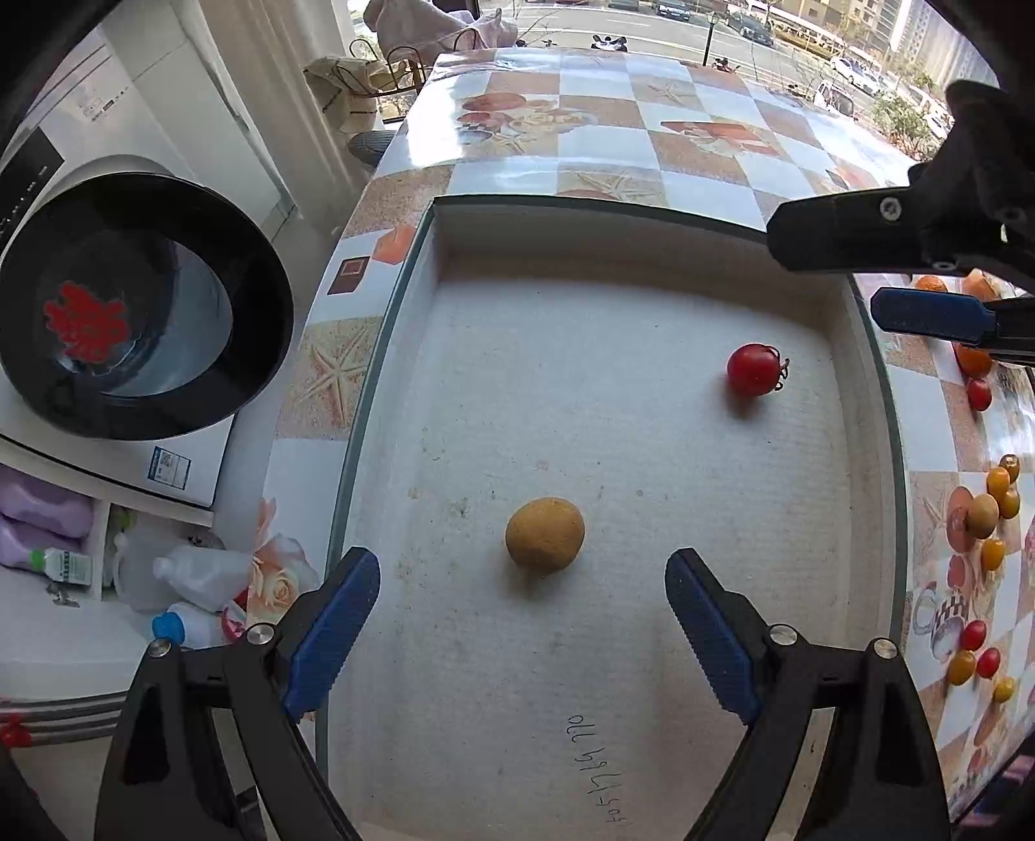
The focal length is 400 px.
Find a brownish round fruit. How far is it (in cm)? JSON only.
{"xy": [544, 530], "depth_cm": 11.8}
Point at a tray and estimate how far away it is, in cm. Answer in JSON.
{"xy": [555, 343], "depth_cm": 16.3}
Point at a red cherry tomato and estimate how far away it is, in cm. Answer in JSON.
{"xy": [756, 369], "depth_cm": 13.6}
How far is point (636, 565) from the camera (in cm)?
13.4
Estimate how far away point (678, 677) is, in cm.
12.0
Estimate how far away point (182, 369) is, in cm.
46.6
